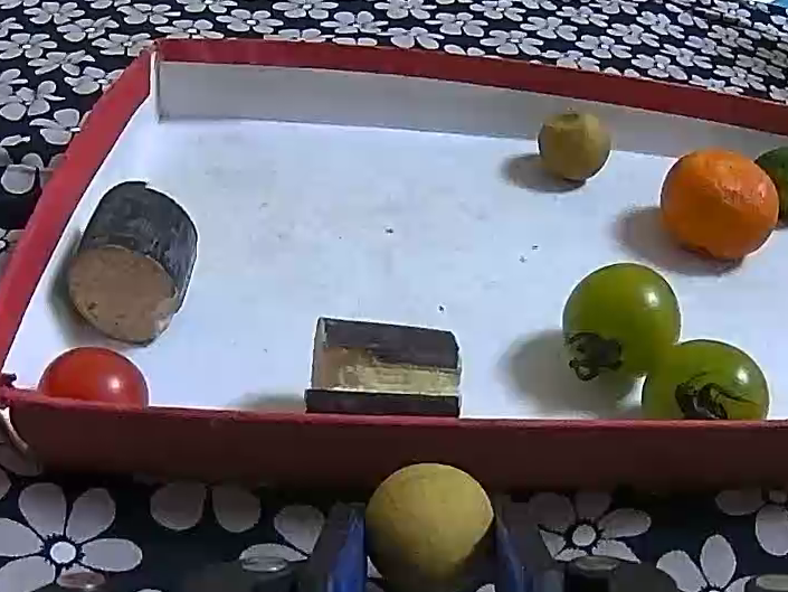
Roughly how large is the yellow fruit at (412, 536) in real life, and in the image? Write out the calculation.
Physical span ~ 2.5 cm
Edge pixels: (381, 577), (462, 471)
Span in pixels = sqrt((462 - 381)**2 + (577 - 471)**2) = 133 px
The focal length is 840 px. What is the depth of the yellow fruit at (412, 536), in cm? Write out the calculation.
Distance from the camera = focal length * physical span / span in pixels = 840 * 2.5 / 133 = 15.8 cm
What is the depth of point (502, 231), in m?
0.30
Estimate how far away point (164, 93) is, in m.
0.32
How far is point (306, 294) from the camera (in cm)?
25.6
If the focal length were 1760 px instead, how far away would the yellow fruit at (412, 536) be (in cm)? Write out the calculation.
Distance from the camera = focal length * physical span / span in pixels = 1760 * 2.5 / 133 = 33.1 cm
